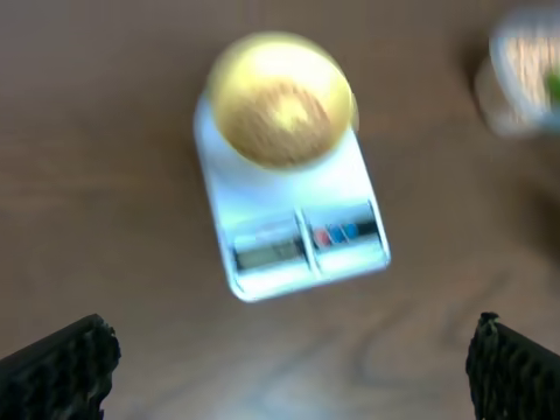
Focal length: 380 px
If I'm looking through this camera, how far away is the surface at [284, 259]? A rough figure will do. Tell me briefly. Looking through the camera, the surface at [284, 259] is about 34 centimetres away.
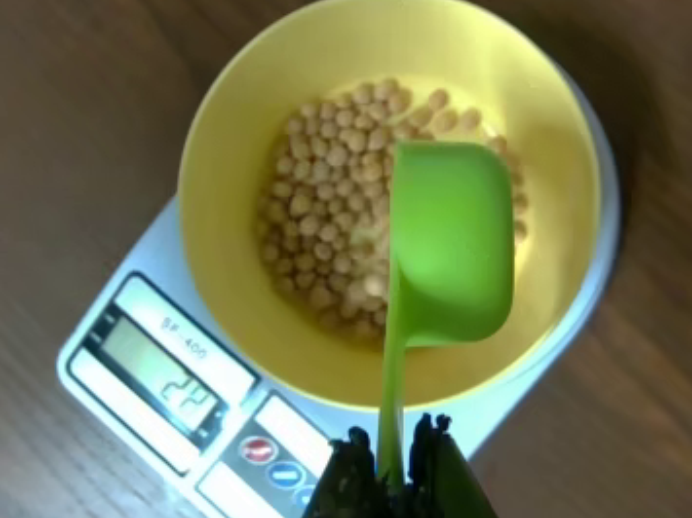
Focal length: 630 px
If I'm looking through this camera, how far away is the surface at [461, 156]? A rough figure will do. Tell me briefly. Looking through the camera, the surface at [461, 156] is about 11 centimetres away.
